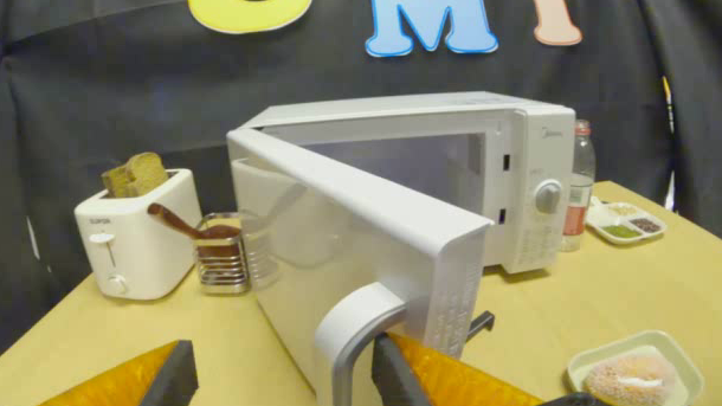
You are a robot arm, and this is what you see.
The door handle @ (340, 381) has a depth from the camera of 0.14 m.
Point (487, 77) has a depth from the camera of 0.93 m.
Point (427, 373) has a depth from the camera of 0.11 m.
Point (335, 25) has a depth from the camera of 0.81 m.
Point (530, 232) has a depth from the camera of 0.50 m.
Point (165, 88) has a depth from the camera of 0.74 m.
